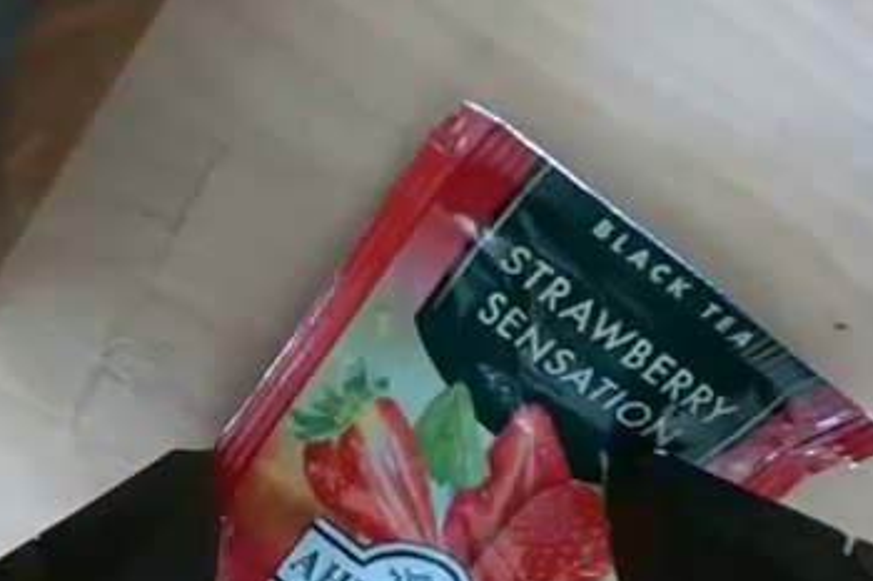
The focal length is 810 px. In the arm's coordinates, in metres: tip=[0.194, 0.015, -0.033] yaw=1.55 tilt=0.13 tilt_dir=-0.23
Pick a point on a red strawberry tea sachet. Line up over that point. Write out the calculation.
Red strawberry tea sachet: at (535, 465)
Going straight down, the gripper lands at: (415, 466)
Offset right in the picture: about 0.015 m
Offset up in the picture: about 0.004 m
Picture right, in the arm's axes = (cos(yaw), sin(yaw)) = (cos(1.55), sin(1.55)) = (0.021, 1.000)
Picture up, in the arm's axes = (-sin(yaw), cos(yaw)) = (-1.000, 0.021)
Move = offset right * picture right + offset up * picture up = 0.015 * (0.021, 1.000) + 0.004 * (-1.000, 0.021) = (-0.004, 0.015) m
Target = tip + move = (0.194, 0.015) + (-0.004, 0.015) = (0.190, 0.030) m
Length of the move = sqrt((-0.004)^2 + 0.015^2) = 0.016 m
Lined up to begin with (within 0.02 m)? 0.016 < 0.02, so yes
